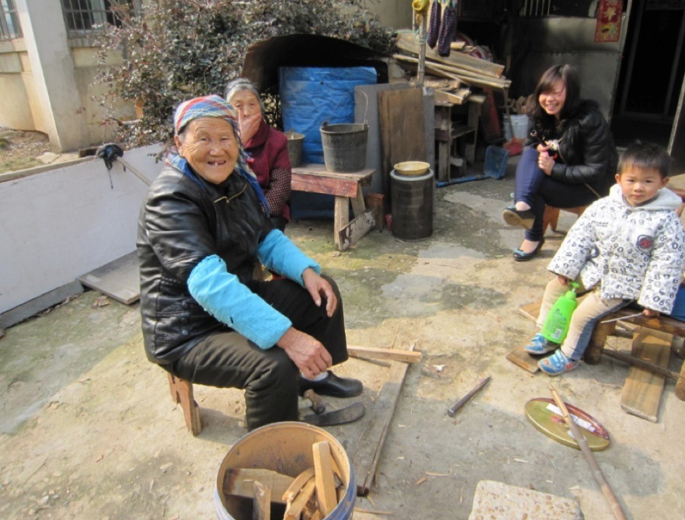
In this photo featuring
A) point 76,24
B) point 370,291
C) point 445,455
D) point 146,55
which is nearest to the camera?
point 445,455

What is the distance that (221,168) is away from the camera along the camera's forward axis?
2214 millimetres

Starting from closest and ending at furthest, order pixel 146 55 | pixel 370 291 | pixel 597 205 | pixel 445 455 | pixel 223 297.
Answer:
pixel 223 297, pixel 445 455, pixel 597 205, pixel 370 291, pixel 146 55

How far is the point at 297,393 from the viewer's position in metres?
2.14

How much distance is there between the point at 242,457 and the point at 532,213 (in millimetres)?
3331

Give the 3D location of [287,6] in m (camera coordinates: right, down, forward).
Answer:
(-0.62, -2.88, 5.65)

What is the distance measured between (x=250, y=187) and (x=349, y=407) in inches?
50.9

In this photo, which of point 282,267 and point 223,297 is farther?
point 282,267

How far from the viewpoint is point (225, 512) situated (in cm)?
157

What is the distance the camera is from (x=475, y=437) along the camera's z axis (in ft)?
8.34

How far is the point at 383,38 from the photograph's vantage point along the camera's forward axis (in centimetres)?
685

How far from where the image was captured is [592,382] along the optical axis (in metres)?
2.89

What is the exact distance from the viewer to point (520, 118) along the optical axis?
7.40 m

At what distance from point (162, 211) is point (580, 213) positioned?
12.2ft

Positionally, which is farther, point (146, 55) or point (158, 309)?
point (146, 55)

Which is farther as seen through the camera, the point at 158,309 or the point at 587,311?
the point at 587,311

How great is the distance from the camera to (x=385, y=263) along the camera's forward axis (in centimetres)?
447

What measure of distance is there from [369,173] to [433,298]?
1.53m

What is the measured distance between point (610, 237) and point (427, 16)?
449 centimetres

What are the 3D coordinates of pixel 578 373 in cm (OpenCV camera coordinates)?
(141, 68, 297)

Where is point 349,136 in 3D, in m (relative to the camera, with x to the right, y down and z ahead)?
(0.07, -1.14, 4.61)

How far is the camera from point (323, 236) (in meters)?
5.13

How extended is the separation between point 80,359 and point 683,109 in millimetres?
6721
